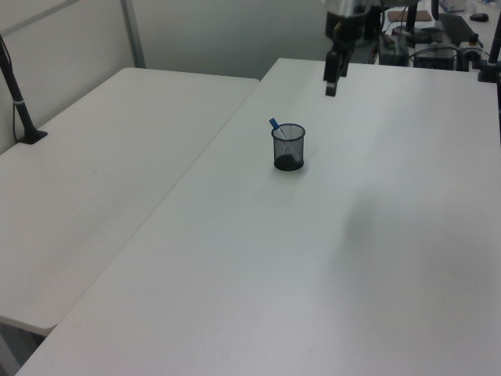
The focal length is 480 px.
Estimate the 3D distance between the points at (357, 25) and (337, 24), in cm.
3.7
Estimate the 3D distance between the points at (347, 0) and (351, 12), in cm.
2.5
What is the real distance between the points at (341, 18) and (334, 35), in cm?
3.4
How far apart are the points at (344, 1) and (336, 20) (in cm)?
4.3
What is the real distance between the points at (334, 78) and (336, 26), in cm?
9.9
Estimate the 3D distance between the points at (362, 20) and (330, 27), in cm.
6.0
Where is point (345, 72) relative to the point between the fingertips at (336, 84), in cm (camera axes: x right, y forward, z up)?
2.5, 2.0, 3.2
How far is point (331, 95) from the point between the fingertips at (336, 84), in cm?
5.5
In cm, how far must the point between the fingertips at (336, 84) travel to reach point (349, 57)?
6.4
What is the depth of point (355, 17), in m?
0.93
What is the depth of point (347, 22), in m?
0.91
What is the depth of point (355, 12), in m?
0.89
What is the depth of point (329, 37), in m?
0.95
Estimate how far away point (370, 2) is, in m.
0.90
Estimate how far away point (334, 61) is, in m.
0.94
